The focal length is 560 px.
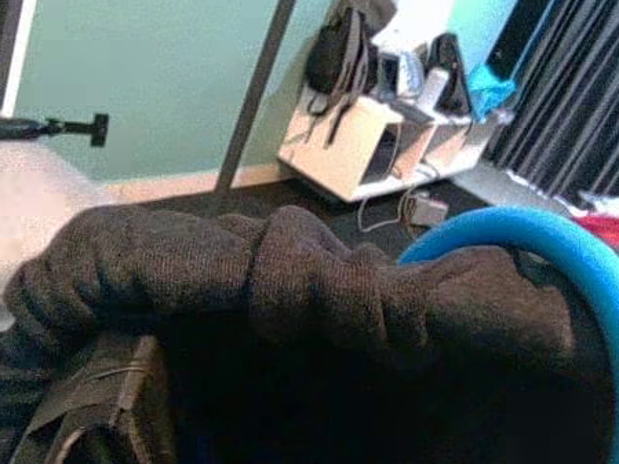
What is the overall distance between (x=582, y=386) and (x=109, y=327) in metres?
0.061

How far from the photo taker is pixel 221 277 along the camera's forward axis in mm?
72

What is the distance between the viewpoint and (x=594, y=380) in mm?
63

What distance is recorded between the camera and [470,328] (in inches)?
2.56

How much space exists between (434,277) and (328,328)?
1.5 cm

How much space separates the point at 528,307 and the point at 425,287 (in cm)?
1.2

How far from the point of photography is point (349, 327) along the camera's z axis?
2.71 inches

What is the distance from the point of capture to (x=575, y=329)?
63mm

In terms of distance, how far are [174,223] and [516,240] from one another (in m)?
0.047

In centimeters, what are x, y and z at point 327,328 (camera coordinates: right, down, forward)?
(0.2, 1.2, 7.1)

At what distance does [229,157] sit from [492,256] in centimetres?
60.9

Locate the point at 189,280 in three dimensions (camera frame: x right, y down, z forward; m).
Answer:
(-0.015, 0.006, 0.072)

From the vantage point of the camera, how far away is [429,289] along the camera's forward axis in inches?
2.67

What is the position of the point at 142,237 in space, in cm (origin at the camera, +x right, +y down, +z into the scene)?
(-2.3, 0.1, 7.6)

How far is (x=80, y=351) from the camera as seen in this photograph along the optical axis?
0.077 meters

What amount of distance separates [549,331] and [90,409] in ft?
0.177

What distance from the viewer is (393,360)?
69 mm

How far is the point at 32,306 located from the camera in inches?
3.05
